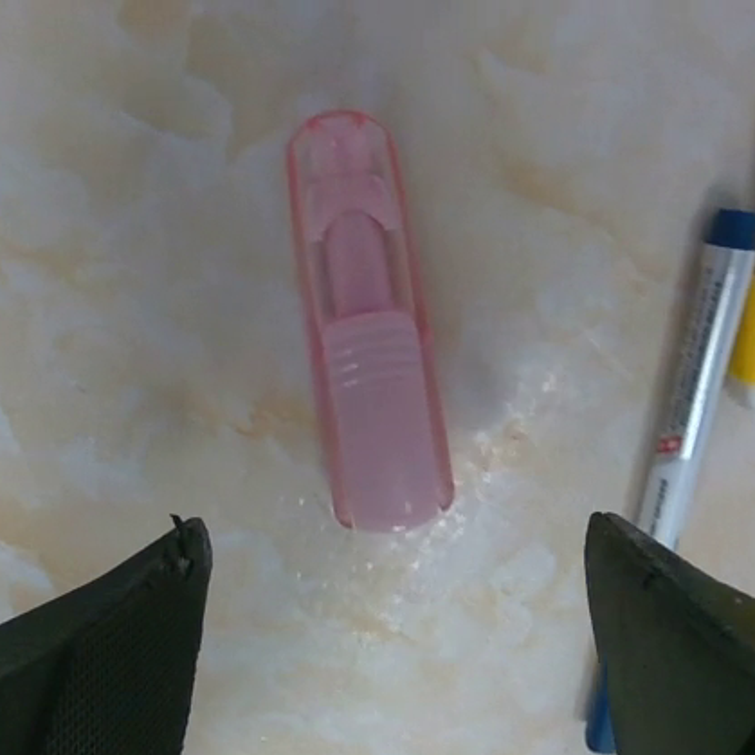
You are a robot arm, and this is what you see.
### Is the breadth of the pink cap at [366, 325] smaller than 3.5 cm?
Yep.

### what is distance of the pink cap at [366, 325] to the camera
Roughly 15 cm.

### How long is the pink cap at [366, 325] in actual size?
around 9 cm

